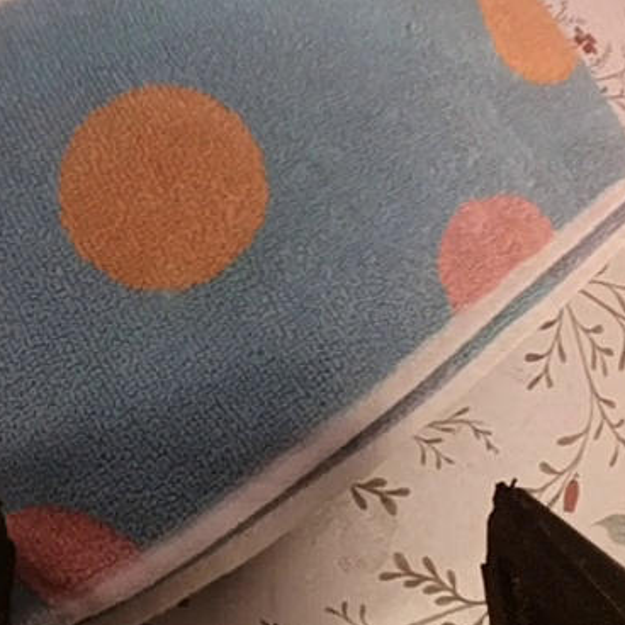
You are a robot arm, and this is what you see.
The towel at 152,247: lateral and vertical shift needed to align the TCP in m? Answer: left 0.020 / up 0.034
How much more forward travel do the fingers need to be level with the towel at 152,247 in m? Number only. Answer: 0.044
